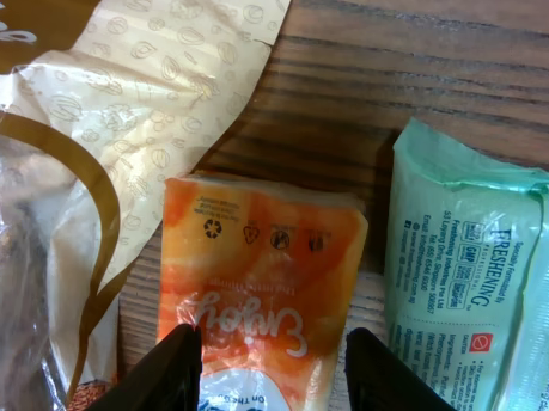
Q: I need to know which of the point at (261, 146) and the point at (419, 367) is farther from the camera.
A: Looks like the point at (261, 146).
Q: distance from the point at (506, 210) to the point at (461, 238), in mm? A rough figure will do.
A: Approximately 11 millimetres.
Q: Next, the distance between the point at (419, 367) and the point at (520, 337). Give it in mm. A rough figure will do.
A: My estimate is 24 millimetres.
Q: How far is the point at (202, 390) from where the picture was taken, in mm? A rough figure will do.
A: Its depth is about 100 millimetres.
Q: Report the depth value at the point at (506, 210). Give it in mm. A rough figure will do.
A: Estimated at 81 millimetres.
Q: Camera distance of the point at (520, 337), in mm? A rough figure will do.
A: 89 millimetres or so.
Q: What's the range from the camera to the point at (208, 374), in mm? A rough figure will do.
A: The depth is 99 millimetres.
